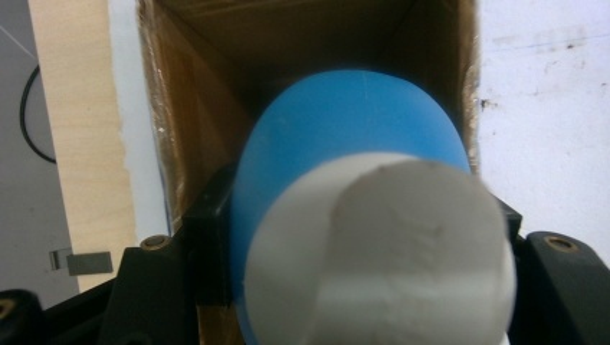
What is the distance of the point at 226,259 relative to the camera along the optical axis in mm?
79

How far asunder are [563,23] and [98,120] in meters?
0.399

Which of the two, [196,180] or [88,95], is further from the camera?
[88,95]

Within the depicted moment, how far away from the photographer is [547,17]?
0.782 feet

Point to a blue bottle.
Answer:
(344, 144)

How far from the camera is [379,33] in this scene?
6.02 inches

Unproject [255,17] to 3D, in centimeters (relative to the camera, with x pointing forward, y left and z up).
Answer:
(12.5, 2.0, 6.3)

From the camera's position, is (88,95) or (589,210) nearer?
(589,210)

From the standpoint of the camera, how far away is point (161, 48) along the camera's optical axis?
0.099 meters

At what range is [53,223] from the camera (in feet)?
3.343

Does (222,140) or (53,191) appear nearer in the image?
(222,140)

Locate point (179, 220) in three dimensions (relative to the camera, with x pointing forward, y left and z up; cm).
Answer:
(8.8, 3.6, -1.4)

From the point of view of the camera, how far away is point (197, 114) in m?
0.123

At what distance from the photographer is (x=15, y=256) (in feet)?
3.425

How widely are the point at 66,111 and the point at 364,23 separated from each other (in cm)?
29.3

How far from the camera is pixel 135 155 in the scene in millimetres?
274

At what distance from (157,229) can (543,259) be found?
288 millimetres

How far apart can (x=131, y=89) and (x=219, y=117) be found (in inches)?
6.63

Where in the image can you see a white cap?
(403, 243)
